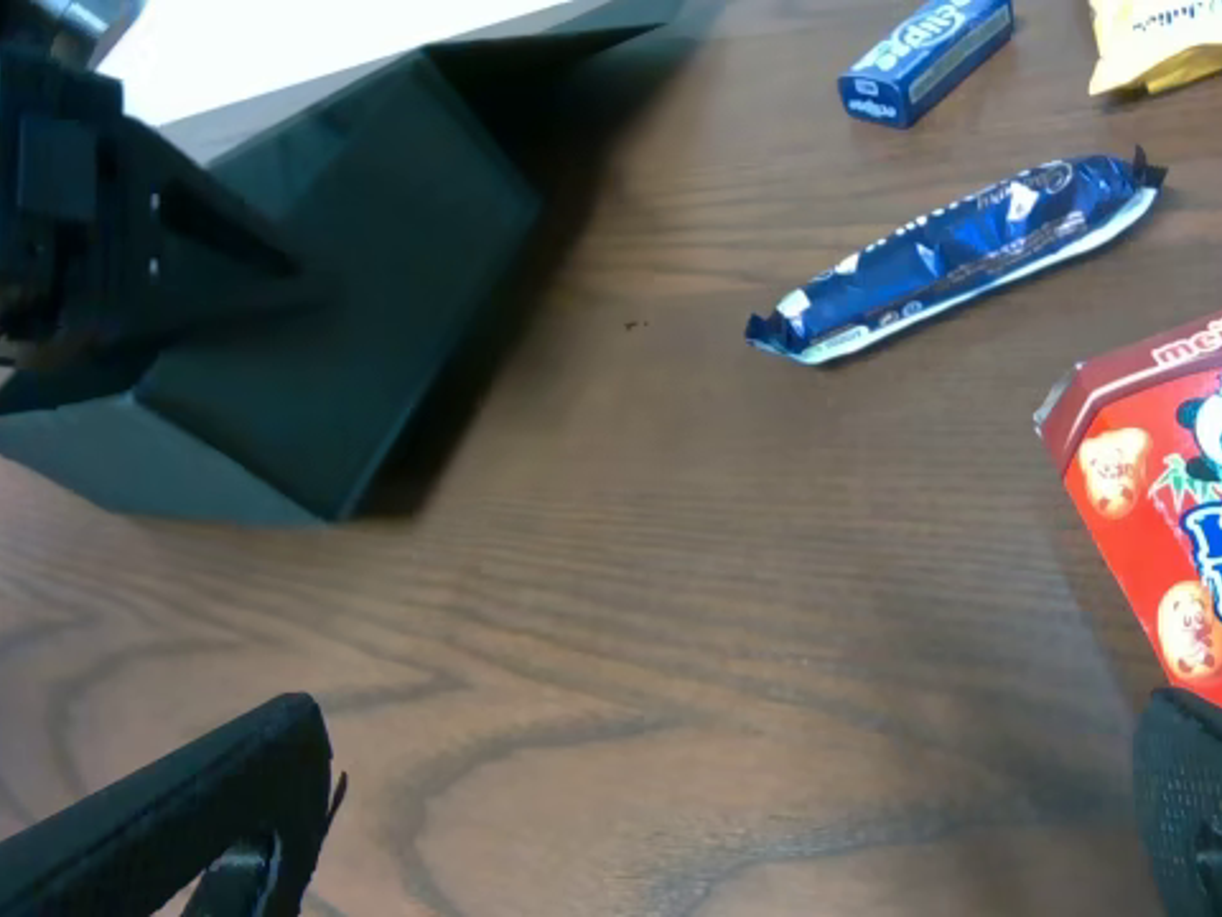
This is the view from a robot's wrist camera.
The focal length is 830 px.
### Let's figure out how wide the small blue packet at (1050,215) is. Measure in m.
About 0.033 m

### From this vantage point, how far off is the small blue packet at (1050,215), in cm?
About 27.4 cm

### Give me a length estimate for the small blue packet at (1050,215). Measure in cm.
About 14.7 cm

